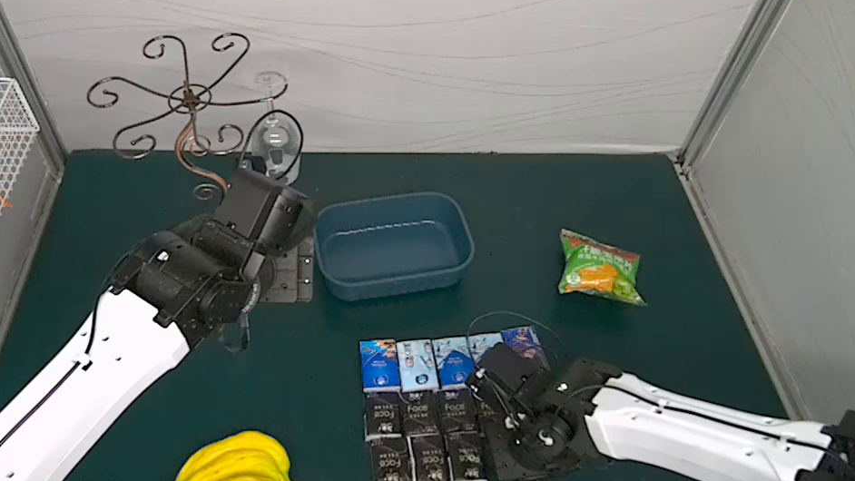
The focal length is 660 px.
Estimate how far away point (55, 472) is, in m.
0.43
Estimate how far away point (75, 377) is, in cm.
44.9
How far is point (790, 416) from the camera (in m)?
0.96
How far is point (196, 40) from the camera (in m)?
0.92
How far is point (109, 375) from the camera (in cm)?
45.2
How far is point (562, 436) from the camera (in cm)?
61.6
